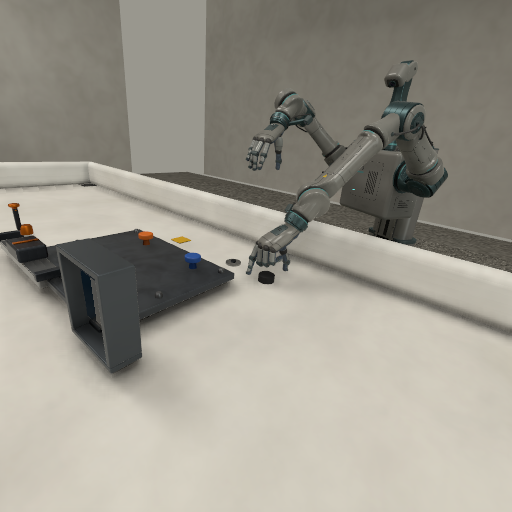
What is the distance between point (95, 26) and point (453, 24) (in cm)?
548.2

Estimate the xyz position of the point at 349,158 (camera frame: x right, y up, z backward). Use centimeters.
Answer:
(23.6, 24.6, -73.7)

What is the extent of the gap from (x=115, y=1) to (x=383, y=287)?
6.377m

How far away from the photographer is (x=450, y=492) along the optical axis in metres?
0.332

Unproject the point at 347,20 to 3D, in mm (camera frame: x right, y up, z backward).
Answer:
(1614, 4154, -5147)

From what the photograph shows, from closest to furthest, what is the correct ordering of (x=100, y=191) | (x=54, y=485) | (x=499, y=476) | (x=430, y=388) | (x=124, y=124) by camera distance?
(x=54, y=485) < (x=499, y=476) < (x=430, y=388) < (x=100, y=191) < (x=124, y=124)

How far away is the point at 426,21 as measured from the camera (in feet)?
14.662

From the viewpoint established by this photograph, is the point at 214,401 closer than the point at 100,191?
Yes

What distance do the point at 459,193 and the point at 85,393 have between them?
571.3 centimetres

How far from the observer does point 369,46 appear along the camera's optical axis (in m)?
5.030

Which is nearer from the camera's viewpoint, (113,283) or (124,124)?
(113,283)

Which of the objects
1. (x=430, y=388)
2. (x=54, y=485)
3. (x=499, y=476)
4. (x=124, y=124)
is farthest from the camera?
(x=124, y=124)

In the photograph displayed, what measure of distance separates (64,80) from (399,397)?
6003 millimetres

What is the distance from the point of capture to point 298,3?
5607 millimetres

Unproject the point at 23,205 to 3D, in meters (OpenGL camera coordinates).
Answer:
(-0.994, 0.216, -1.248)

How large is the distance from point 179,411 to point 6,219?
110.1 cm

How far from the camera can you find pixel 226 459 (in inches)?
13.60

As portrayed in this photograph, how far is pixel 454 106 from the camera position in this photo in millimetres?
4504

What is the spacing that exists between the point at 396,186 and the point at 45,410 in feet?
3.709

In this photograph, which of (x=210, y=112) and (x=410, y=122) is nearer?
(x=410, y=122)

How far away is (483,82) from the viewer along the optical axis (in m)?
4.231

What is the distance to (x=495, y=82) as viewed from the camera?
4.152m

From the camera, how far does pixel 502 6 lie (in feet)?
12.895
